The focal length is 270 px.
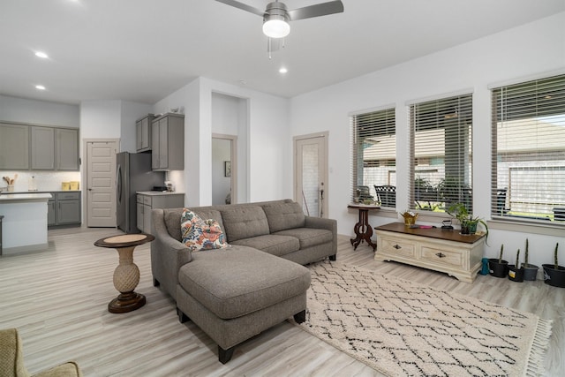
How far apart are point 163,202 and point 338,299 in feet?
12.9

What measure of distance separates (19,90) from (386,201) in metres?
7.87

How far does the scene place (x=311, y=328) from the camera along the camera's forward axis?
7.23 feet

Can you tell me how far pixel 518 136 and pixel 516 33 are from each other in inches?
50.8

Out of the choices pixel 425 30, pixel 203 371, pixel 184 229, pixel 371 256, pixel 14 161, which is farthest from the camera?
pixel 14 161

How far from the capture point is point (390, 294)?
2.86 metres

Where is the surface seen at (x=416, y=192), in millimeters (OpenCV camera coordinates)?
(2198, 73, 4484)

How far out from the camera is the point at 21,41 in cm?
379

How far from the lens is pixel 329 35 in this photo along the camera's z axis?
3639mm

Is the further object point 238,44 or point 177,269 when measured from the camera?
point 238,44

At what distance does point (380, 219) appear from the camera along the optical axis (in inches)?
192

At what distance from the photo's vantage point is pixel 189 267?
86.7 inches

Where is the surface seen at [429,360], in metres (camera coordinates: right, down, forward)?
(0.99, 1.16, 1.84)

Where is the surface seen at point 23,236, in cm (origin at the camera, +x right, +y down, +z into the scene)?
(-416, 77, 438)

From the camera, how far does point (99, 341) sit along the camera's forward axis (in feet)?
6.78

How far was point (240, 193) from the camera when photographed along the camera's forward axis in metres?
6.11

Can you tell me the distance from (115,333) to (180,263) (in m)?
0.71

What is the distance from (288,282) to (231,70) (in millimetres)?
4033

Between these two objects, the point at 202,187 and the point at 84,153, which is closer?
the point at 202,187

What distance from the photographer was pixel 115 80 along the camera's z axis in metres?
5.32

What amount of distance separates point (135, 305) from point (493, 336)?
3.03 meters

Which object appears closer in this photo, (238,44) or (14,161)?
(238,44)

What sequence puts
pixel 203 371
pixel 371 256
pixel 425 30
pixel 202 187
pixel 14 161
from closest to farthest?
pixel 203 371 < pixel 425 30 < pixel 371 256 < pixel 202 187 < pixel 14 161
